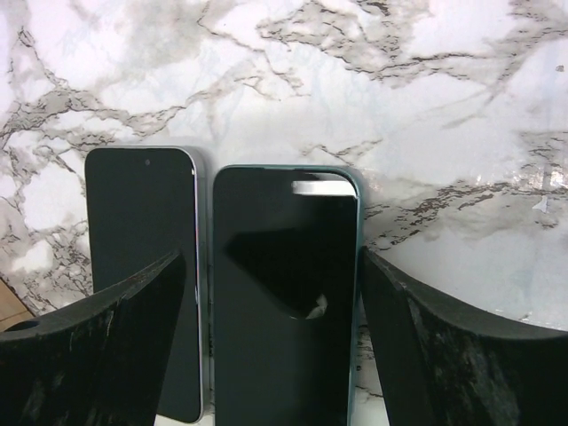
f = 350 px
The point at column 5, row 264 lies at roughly 228 millimetres from the camera.
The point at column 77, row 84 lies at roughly 193 millimetres from the camera.
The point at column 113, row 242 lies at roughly 185 millimetres from the camera.
